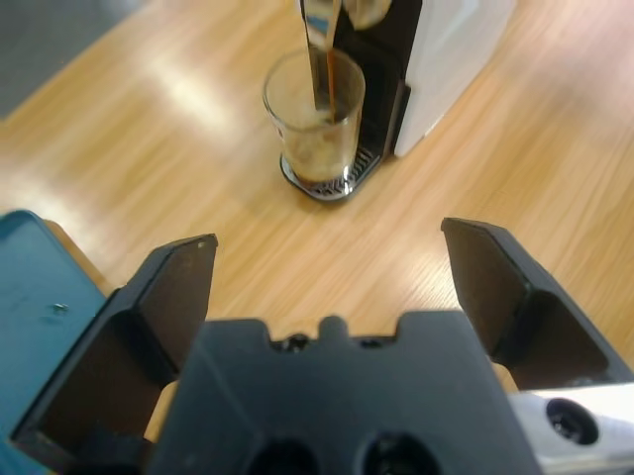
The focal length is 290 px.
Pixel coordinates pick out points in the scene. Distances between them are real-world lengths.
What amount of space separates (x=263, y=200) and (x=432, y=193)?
0.571ft

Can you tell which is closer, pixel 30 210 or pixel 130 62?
pixel 30 210

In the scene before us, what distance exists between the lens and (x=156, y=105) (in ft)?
1.12

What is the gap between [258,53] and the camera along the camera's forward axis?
0.36m

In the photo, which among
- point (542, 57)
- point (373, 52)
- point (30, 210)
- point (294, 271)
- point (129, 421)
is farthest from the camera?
point (542, 57)

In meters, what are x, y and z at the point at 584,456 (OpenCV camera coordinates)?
(0.038, 0.029, 0.041)

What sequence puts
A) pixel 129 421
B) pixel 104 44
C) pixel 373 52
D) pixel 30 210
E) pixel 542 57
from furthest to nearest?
1. pixel 104 44
2. pixel 542 57
3. pixel 30 210
4. pixel 373 52
5. pixel 129 421

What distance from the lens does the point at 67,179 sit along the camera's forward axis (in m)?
0.32

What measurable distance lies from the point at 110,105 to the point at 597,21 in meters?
0.62

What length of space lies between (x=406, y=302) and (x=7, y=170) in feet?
1.53

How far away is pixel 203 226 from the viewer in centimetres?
30.0

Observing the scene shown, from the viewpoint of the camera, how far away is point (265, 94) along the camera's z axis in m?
0.21

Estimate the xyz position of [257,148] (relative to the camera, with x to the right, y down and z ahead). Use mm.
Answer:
(-73, -118, 322)

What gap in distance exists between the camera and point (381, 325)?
26.7cm

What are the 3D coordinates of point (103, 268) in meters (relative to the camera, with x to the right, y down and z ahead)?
(-0.219, 0.012, 0.291)

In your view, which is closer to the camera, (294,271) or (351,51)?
(351,51)

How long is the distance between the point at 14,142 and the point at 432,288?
1.645ft

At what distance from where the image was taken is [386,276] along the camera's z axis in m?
0.28

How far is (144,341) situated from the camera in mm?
77

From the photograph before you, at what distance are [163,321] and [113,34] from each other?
0.49m

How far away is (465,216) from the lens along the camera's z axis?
0.958 ft

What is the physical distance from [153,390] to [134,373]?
0.01m

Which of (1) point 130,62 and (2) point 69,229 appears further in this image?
(1) point 130,62
